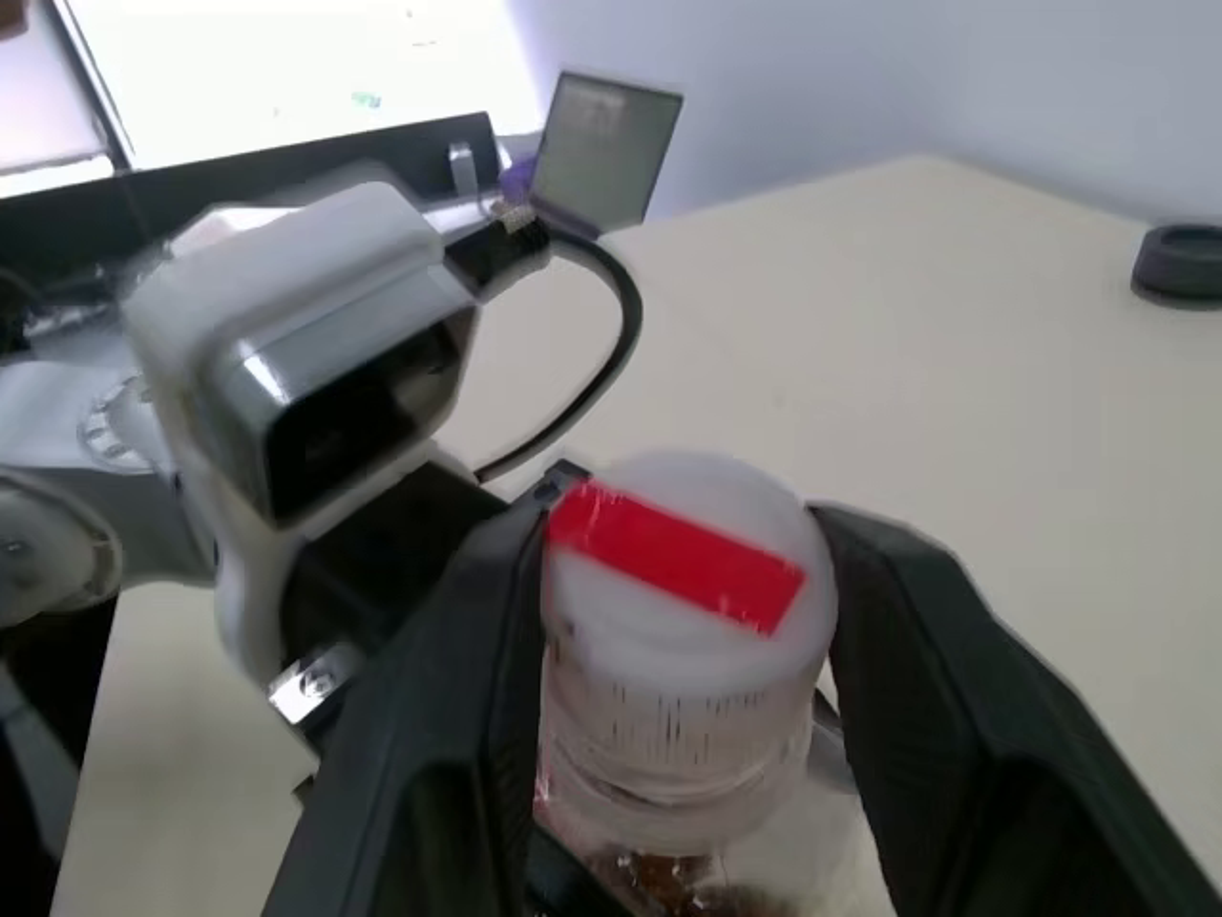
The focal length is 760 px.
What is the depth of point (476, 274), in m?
0.145
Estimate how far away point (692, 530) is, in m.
0.088
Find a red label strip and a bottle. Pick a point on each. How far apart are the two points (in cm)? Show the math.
Red label strip: at (736, 581), depth ≈ 8.4 cm
Bottle: at (680, 784), depth ≈ 9.3 cm
Gap in the image plane ≈ 2.7 cm
Depth gap = 9.3 - 8.4 = 0.9 cm
Straight-line distance = sqrt(gap in the image plane^2 + depth gap^2) = sqrt(2.7^2 + 0.9^2) = 2.8 cm
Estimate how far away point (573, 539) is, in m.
0.089
